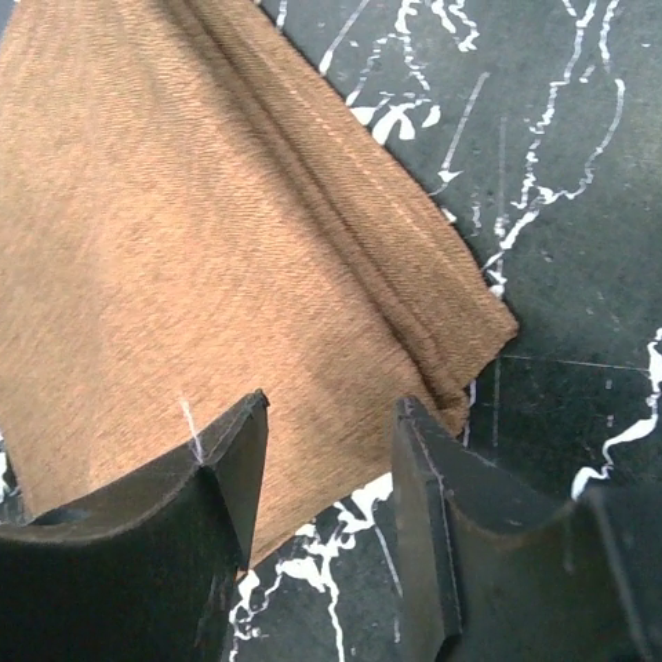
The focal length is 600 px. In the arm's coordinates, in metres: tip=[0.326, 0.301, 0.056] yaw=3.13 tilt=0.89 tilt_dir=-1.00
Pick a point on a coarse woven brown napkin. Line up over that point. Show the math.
Coarse woven brown napkin: at (185, 251)
Spot straight below the gripper: (379, 385)
Error right in the image ≈ -0.081 m
Error up in the image ≈ 0.037 m
Image right, in the arm's axes = (cos(yaw), sin(yaw)) = (cos(3.13), sin(3.13)) = (-1.000, 0.012)
Image up, in the arm's axes = (-sin(yaw), cos(yaw)) = (-0.012, -1.000)
Move = error right * image right + error up * image up = -0.081 * (-1.000, 0.012) + 0.037 * (-0.012, -1.000) = (0.081, -0.038) m
Goal = tip + move = (0.326, 0.301) + (0.081, -0.038) = (0.407, 0.263) m
Distance to move = sqrt(0.081^2 + (-0.038)^2) = 0.089 m
Lined up to begin with (within 0.02 m)? 0.089 >= 0.02, so no
